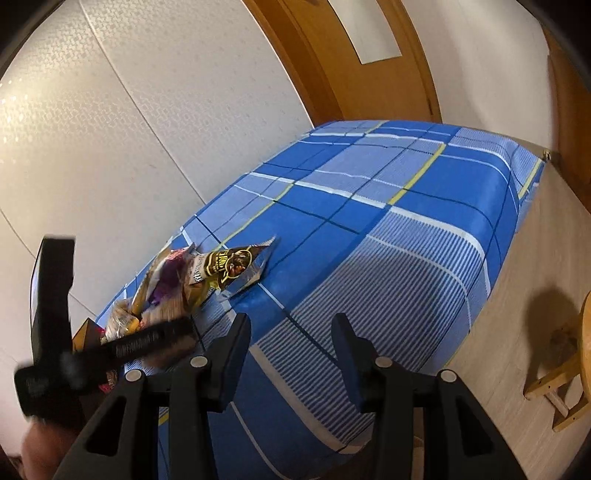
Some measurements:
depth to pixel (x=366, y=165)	26.8cm
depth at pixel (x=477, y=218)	14.5cm
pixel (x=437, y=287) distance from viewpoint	13.0cm
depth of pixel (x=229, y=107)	40.8cm
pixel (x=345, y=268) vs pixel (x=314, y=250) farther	pixel (x=314, y=250)
